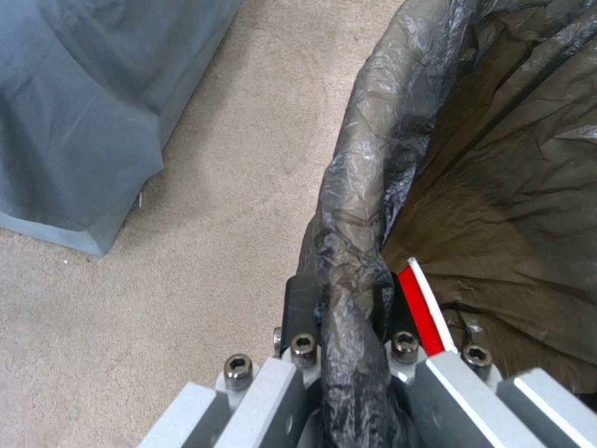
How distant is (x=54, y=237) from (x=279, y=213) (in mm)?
365

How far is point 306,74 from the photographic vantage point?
765mm

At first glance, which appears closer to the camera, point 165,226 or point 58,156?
point 58,156

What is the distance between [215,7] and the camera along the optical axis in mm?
624

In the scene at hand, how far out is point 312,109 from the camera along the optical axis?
0.716 m

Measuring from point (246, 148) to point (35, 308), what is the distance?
1.284ft

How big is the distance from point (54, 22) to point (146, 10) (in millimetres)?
135

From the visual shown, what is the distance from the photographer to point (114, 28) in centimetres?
42.3

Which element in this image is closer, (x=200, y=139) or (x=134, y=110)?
(x=134, y=110)

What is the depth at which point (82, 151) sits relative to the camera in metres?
0.397

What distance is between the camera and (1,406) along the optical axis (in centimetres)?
47.0

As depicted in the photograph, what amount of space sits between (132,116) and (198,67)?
303 millimetres

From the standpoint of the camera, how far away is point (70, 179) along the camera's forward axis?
1.336 ft

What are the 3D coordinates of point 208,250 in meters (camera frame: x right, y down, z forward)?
(-0.148, 0.033, 0.573)

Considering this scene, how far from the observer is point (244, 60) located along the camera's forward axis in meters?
0.785

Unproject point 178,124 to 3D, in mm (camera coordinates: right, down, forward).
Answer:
(-240, -149, 700)

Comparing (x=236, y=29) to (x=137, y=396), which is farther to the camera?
(x=236, y=29)
